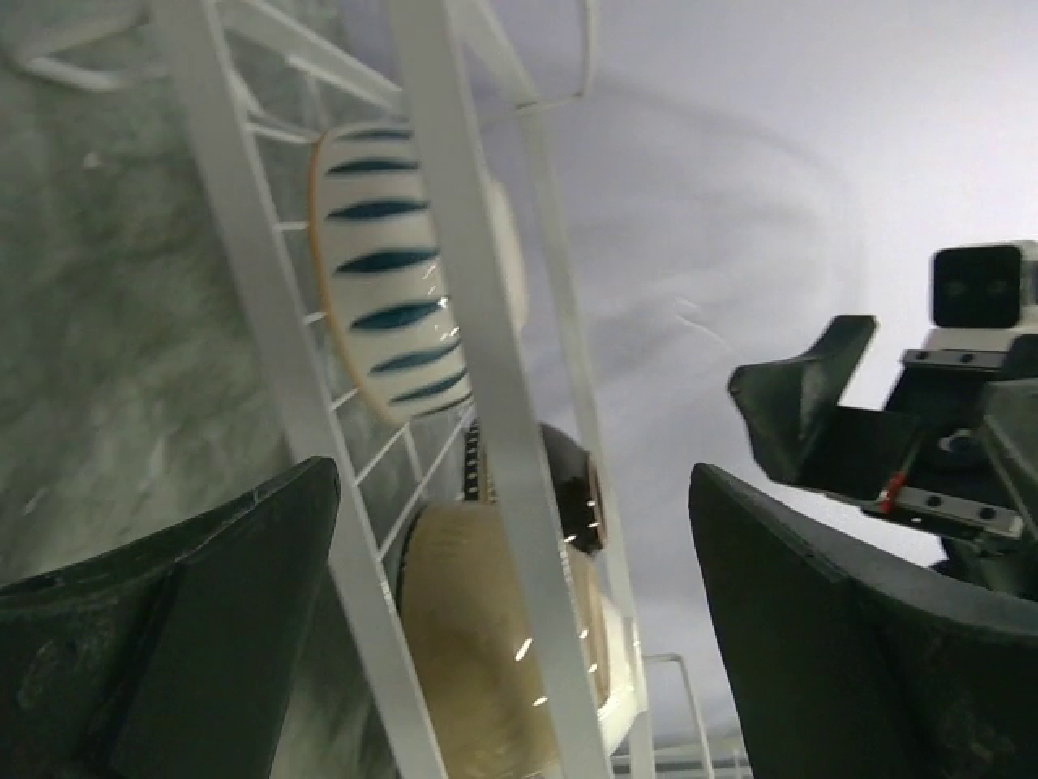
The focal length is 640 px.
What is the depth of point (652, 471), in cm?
57.0
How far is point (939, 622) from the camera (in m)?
0.06
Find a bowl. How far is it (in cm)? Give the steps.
Pixel: (373, 231)
Endpoints: (344, 127), (415, 416)
Apparent span = sqrt((415 - 344)^2 + (416 - 127)^2) = 298 px
Physical span ≈ 9.6 cm
Depth = focal length * physical span / apparent span = 640 * 9.6 / 298 = 20.6 cm
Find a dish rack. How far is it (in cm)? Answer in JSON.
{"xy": [433, 31], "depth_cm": 13.3}
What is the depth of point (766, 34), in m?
0.42
